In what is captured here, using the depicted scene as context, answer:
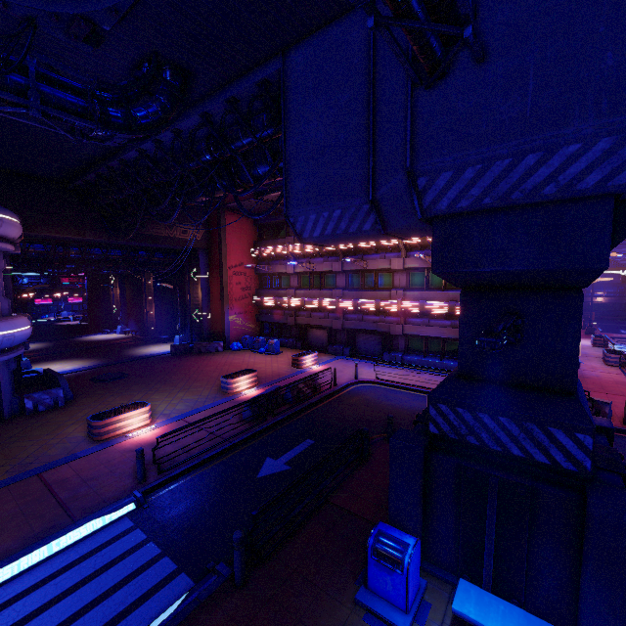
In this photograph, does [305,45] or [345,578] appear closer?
[345,578]

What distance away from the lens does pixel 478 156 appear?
5.09m

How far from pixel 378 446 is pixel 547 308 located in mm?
7987

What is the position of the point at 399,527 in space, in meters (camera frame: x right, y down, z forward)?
(1.90, 4.72, 6.88)

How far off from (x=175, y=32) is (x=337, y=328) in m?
20.2

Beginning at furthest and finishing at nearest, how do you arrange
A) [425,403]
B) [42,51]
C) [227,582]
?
[425,403]
[42,51]
[227,582]

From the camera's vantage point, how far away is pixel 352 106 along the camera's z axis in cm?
784

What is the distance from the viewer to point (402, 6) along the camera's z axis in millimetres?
3881

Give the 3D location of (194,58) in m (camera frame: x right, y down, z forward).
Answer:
(-3.49, -7.48, 9.19)

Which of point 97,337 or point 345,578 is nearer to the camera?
point 345,578

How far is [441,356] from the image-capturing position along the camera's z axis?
21.2m

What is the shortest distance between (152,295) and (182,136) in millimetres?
24560

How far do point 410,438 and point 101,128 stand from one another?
10564 millimetres

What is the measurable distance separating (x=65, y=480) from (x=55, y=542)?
280 cm

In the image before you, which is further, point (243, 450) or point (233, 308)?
point (233, 308)

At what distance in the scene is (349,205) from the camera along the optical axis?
8.20 metres

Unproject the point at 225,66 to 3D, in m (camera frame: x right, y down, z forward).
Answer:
(-2.67, -7.53, 9.54)

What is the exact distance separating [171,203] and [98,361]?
15419 millimetres

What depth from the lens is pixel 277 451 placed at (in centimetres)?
1174

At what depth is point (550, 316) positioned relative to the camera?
5.73 m

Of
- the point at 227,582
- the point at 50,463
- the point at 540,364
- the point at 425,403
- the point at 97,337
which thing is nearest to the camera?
the point at 540,364

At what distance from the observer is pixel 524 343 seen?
5.99m

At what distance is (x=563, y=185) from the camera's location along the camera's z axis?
16.1ft
